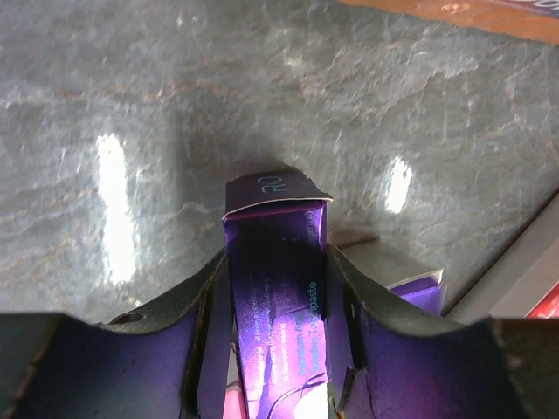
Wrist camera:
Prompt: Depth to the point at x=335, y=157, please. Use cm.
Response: 17.2 cm

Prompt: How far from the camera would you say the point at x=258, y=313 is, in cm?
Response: 12.8 cm

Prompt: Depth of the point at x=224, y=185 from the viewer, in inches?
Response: 6.4 in

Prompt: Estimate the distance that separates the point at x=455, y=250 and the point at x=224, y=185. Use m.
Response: 0.147 m

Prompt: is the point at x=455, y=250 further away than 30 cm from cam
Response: no

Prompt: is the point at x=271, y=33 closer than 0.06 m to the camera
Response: no

